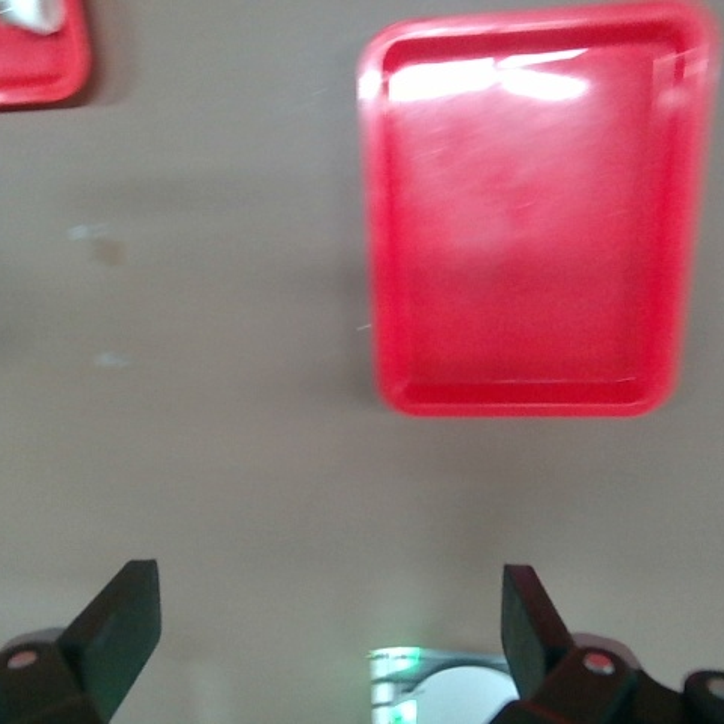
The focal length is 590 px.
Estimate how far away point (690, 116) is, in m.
0.45
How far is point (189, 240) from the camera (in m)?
0.55
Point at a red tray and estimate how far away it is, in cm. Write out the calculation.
Position in the image: (533, 144)
Endpoints: (370, 212), (696, 207)
Span in the image = √((696 - 370)² + (212 - 207)²) = 326 px
Physical span ≈ 26.7 cm
Depth = focal length × physical span / span in the image = 590 × 26.7 / 326 = 48.3 cm
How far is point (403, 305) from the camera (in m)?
0.55
